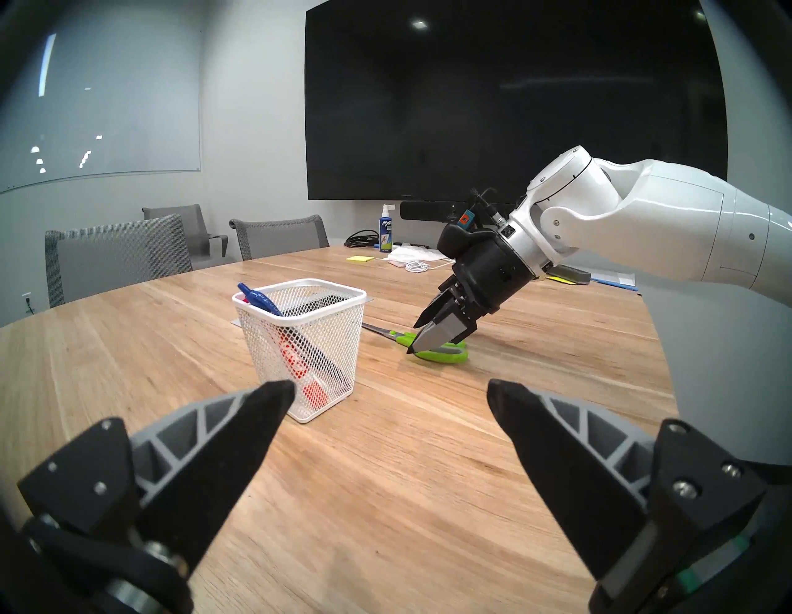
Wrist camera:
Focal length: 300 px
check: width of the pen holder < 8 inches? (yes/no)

yes

